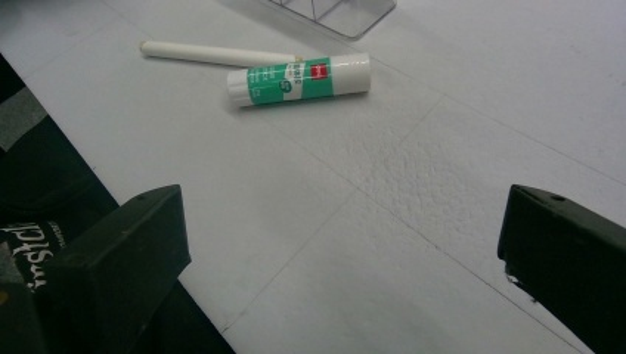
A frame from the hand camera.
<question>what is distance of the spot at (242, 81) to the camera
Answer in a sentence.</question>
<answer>The depth of the spot at (242, 81) is 21.5 cm.</answer>
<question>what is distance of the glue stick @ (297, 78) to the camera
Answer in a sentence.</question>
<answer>The depth of the glue stick @ (297, 78) is 21.0 cm.</answer>
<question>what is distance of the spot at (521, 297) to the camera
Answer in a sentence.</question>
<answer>The depth of the spot at (521, 297) is 15.3 cm.</answer>
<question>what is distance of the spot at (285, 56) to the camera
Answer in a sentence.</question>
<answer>The depth of the spot at (285, 56) is 24.1 cm.</answer>
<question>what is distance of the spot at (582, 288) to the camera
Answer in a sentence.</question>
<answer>The depth of the spot at (582, 288) is 6.8 cm.</answer>
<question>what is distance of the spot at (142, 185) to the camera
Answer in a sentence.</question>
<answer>The depth of the spot at (142, 185) is 21.5 cm.</answer>
